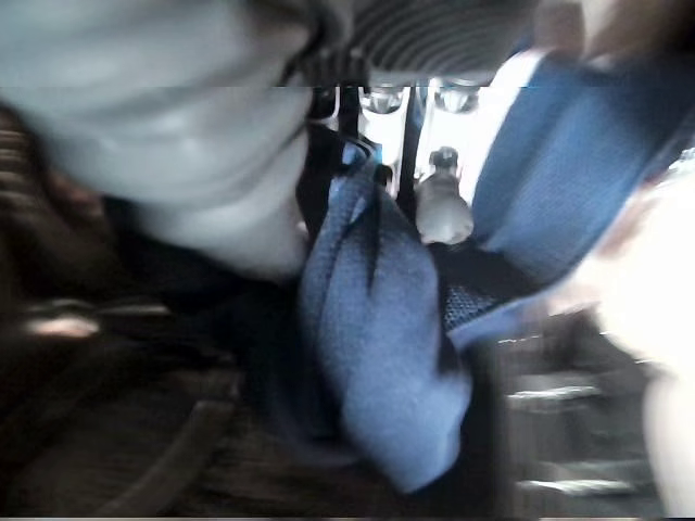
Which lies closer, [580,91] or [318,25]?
[318,25]

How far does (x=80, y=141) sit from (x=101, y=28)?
0.016 m

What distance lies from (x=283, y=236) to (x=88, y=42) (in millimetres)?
36

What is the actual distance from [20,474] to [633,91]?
0.579 feet

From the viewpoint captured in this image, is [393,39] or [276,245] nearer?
[393,39]

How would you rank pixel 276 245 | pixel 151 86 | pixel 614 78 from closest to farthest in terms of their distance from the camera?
pixel 151 86 → pixel 276 245 → pixel 614 78

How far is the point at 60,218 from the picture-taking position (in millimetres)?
84

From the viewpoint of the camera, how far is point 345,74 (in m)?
0.043

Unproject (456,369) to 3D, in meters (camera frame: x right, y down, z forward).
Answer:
(0.021, 0.019, 0.061)

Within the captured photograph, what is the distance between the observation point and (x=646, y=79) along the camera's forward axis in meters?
0.074

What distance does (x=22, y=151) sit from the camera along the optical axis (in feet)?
0.351

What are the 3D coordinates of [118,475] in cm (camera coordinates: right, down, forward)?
(-4.8, 4.4, 6.9)

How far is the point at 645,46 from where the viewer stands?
0.328ft

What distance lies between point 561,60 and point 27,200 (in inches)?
5.42

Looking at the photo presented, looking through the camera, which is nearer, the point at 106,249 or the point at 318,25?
the point at 318,25

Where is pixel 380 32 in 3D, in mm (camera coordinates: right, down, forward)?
(4, -27, 38)

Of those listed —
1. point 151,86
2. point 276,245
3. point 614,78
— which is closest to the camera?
point 151,86

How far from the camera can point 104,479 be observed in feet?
0.222

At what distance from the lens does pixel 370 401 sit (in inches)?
2.30

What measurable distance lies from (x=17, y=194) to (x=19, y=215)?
20mm

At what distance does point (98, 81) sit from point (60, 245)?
0.246 ft

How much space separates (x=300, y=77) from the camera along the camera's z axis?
0.139ft

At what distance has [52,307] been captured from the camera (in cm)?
8.7
